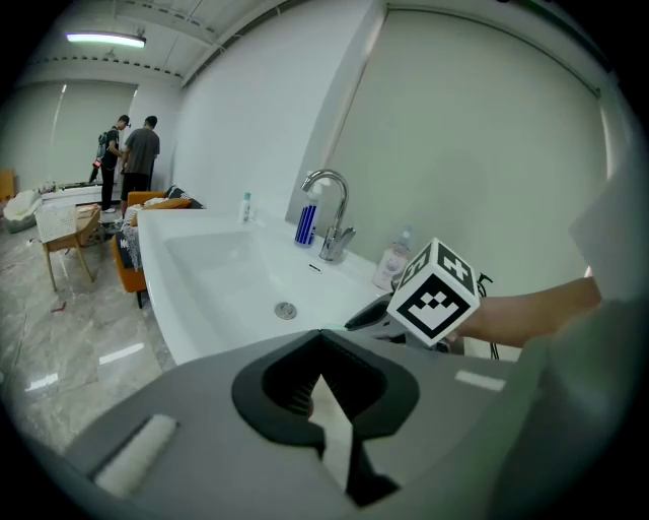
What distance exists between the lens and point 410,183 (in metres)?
0.532

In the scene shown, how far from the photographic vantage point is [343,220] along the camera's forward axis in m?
0.694

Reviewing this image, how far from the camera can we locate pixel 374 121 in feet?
1.743

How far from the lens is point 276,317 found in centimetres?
39.1

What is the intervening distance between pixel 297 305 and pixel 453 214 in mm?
671

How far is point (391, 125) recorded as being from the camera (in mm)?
505

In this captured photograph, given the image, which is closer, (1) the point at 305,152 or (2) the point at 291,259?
(2) the point at 291,259

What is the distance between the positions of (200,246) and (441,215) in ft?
2.809

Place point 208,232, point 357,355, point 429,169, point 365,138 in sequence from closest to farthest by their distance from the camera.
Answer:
point 357,355 → point 208,232 → point 429,169 → point 365,138

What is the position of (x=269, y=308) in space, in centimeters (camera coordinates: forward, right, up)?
(41.0, -14.3, -14.5)

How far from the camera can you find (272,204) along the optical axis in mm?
663

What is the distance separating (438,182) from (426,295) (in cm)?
61.5

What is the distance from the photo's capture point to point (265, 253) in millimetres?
535

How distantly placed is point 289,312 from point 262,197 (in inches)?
21.81

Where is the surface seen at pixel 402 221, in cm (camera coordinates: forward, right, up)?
(57.8, 33.7, 14.5)

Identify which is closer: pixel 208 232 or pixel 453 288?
pixel 453 288

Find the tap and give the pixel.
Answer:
(338, 235)

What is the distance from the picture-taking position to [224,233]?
18.01 inches
